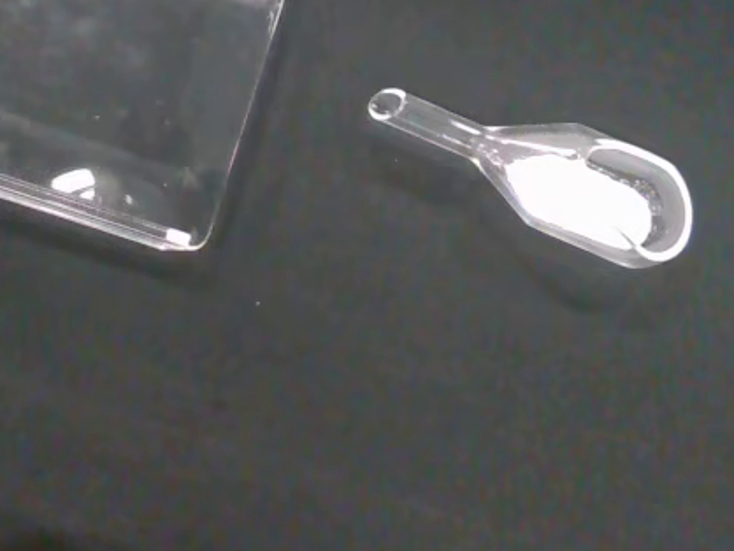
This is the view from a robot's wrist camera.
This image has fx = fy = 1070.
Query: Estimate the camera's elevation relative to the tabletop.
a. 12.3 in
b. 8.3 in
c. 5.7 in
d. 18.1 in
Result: a
